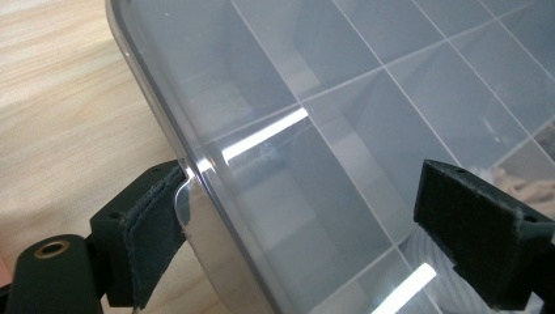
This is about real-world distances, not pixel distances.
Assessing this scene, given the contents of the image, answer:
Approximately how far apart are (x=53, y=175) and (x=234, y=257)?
0.359 ft

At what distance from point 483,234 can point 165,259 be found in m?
0.086

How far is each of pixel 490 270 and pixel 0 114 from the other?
236 mm

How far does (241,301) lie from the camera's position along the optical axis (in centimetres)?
14.6

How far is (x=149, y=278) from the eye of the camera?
0.073 metres

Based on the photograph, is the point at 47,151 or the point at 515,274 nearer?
the point at 515,274

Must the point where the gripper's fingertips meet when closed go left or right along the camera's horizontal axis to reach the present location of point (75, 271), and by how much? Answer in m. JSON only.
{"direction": "left", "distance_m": 0.049}

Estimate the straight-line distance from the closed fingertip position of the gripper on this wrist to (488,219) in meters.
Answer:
0.062

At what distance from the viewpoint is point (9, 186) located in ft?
0.488

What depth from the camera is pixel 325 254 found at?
16.8 centimetres

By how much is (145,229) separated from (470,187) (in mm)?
85

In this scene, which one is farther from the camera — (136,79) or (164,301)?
(136,79)

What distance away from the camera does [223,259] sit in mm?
152

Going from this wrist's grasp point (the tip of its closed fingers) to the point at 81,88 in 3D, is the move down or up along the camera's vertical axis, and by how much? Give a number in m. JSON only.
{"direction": "up", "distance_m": 0.050}

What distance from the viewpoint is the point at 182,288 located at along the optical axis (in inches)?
5.86

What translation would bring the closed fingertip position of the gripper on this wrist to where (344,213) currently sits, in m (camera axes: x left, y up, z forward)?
(-0.033, -0.028, 0.065)

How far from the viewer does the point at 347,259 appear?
0.554ft

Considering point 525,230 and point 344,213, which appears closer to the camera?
point 525,230

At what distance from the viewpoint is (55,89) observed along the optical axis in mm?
172

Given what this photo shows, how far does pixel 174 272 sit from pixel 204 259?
0.017 meters

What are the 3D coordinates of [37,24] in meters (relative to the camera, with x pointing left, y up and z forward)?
(0.158, 0.087, 0.185)

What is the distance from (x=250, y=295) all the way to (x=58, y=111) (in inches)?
6.07

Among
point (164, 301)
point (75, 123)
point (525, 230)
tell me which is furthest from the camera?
point (75, 123)

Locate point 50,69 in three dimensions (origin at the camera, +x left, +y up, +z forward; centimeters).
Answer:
(14.2, 5.4, 17.6)

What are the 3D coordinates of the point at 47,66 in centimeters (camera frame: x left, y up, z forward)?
(14.4, 5.7, 17.6)

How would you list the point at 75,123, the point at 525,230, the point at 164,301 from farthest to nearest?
the point at 75,123, the point at 164,301, the point at 525,230

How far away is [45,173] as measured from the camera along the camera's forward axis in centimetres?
15.4
